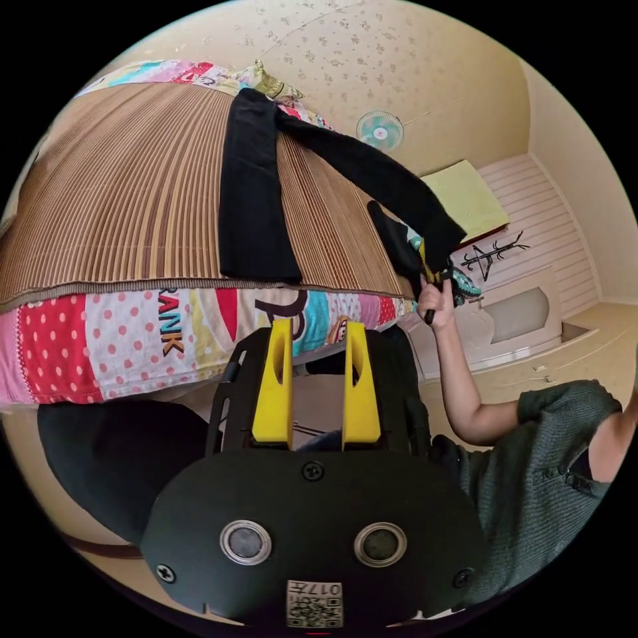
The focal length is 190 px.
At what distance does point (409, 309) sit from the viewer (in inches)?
28.33

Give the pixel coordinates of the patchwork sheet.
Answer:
[132,332]

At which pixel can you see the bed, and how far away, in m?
(200, 319), 0.183 m

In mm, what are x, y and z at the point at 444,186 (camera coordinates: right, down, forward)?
(1406, -1600, 1522)

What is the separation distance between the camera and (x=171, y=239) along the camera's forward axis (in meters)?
0.165

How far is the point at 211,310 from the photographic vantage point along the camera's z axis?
193 mm

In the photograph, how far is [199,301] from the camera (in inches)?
7.20

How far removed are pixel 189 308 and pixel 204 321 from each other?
2.2cm

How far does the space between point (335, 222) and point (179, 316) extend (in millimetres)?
466

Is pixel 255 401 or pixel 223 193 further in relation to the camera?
pixel 223 193

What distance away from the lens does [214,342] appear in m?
0.197

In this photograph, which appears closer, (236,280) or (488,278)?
(236,280)

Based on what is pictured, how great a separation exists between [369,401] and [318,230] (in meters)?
0.423

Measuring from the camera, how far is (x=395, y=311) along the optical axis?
59.5 centimetres

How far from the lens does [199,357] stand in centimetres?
18.5

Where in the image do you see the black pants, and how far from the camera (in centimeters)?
[256, 200], 27.2 centimeters

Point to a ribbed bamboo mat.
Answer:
[119, 192]

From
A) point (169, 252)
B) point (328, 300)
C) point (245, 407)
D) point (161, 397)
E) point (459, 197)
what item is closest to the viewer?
point (245, 407)

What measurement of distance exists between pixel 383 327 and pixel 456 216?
201.3 cm

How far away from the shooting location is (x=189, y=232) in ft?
0.604

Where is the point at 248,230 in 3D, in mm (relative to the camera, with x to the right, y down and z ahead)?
(-109, -142, 248)
